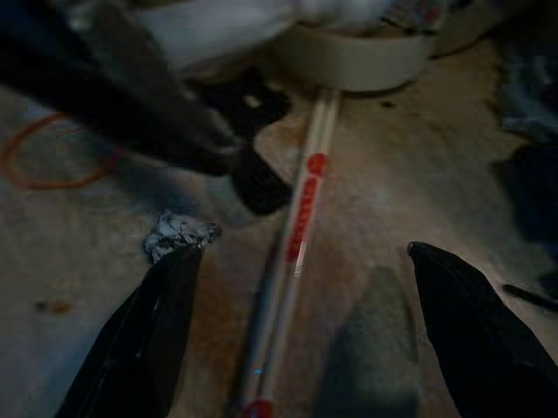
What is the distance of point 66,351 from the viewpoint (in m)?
0.101

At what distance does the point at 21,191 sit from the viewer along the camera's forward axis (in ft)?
0.412

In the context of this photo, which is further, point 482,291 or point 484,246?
point 484,246

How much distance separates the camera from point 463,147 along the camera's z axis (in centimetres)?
14.6

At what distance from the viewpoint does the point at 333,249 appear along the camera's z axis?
0.120 m

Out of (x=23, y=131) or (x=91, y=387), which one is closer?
(x=91, y=387)

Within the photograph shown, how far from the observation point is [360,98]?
158 millimetres

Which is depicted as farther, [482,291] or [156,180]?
[156,180]

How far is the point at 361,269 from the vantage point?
0.117 m

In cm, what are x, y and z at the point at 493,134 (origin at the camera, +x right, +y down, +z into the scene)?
(9.5, -3.1, 15.4)

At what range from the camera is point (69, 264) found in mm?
115

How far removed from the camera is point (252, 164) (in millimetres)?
136

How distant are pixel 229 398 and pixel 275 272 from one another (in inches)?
1.51

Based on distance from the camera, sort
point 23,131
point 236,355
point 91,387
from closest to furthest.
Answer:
point 91,387
point 236,355
point 23,131

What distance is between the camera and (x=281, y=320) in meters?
0.107

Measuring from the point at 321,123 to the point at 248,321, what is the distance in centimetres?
8.2

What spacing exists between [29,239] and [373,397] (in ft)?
0.389

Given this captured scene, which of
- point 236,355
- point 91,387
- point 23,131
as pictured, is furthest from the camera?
point 23,131

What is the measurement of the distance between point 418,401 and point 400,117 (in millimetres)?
109

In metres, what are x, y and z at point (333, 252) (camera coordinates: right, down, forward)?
(0.019, 0.016, 0.120)

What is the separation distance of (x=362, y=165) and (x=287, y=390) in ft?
0.276

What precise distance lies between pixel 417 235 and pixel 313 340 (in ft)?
0.171

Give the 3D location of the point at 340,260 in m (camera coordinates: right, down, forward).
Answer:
(0.021, 0.019, 0.118)
